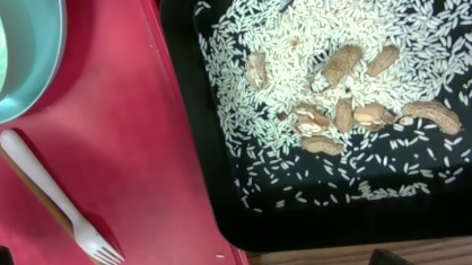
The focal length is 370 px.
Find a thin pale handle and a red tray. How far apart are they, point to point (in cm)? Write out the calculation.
Thin pale handle: at (14, 144), depth: about 32.3 cm
Red tray: at (104, 127), depth: about 29.9 cm
Gap in the image plane: about 8.7 cm
Depth gap = 32.3 - 29.9 = 2.4 cm
Distance = sqrt(gap in the image plane^2 + depth gap^2) = sqrt(8.7^2 + 2.4^2) = 9.0 cm
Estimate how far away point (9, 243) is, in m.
0.371
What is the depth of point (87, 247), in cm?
32.6
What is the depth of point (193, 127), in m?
0.239
